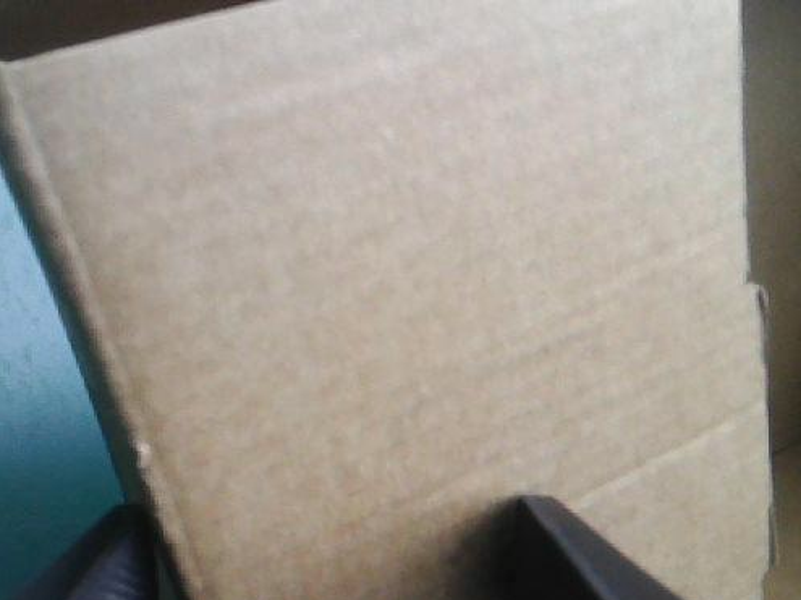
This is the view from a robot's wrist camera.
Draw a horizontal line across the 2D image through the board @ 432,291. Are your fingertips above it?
nope
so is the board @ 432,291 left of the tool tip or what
nope
